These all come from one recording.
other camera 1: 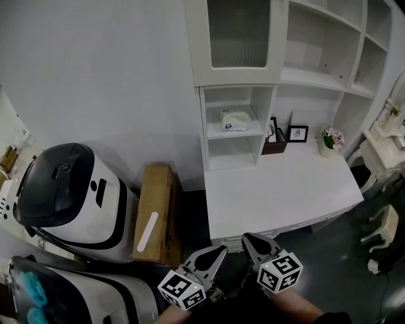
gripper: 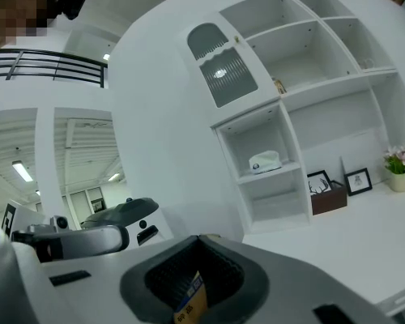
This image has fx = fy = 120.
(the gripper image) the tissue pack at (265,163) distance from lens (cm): 46.0
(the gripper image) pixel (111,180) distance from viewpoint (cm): 492.1
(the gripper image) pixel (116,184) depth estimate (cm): 509.8
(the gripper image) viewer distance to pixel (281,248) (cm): 32.2
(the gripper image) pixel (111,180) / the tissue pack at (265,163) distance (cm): 641.5
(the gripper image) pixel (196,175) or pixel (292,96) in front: pixel (292,96)
